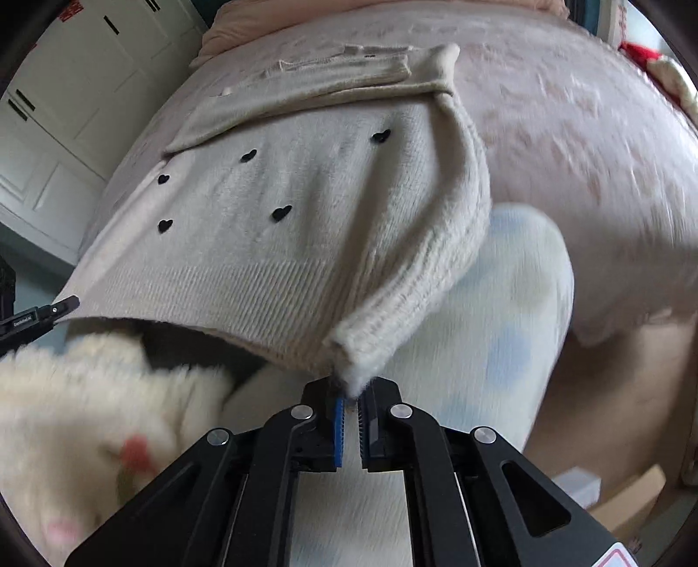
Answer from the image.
Of the point at (545, 212) and the point at (499, 89), which lies nearer to the camera?
=> The point at (545, 212).
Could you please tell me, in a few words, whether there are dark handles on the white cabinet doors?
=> Yes, there are.
Tell me the depth offset from the point at (422, 272) to the sweater at pixel (296, 204). (in cm) Roughly is fine. Spell it out.
=> Ten centimetres.
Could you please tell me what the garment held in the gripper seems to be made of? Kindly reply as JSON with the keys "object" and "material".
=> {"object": "garment", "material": "knitted fabric"}
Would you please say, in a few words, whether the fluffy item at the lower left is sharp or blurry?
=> It's blurry.
